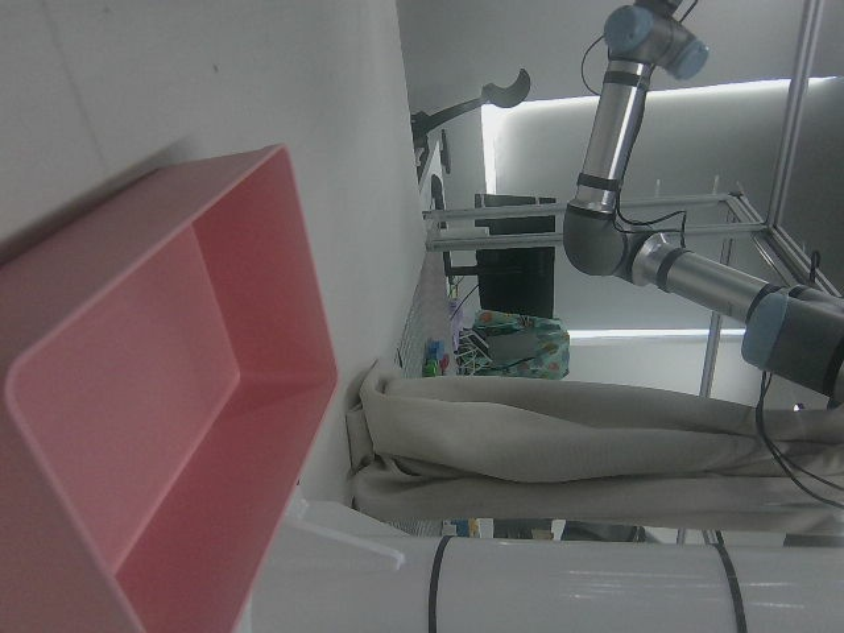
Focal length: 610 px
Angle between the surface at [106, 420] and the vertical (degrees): 89 deg
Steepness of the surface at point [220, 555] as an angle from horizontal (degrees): 89 deg
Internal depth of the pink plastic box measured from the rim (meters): 0.099 m
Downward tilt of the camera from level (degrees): 10 deg
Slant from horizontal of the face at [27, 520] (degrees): 88 deg
